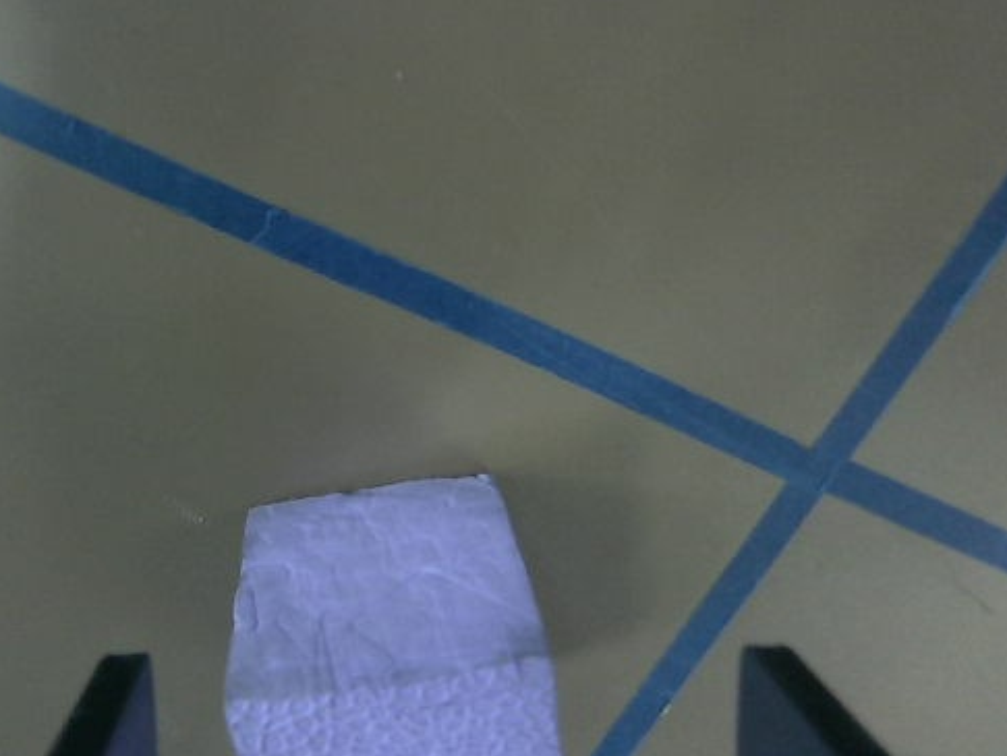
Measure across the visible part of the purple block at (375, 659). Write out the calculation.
True size ≈ 5.9 cm
Edge pixels: (226, 671), (547, 646)
Size in the image = √((547 - 226)² + (671 - 646)²) = 322 px
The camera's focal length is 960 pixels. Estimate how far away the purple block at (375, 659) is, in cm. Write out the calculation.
Depth = focal length · true size / size in the image = 960 · 5.9 / 322 = 17.6 cm
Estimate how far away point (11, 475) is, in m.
0.224
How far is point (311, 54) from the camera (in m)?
0.192
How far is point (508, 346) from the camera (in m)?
0.215
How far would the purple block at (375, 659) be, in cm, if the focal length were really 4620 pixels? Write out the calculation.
Depth = focal length · true size / size in the image = 4620 · 5.9 / 322 = 84.7 cm
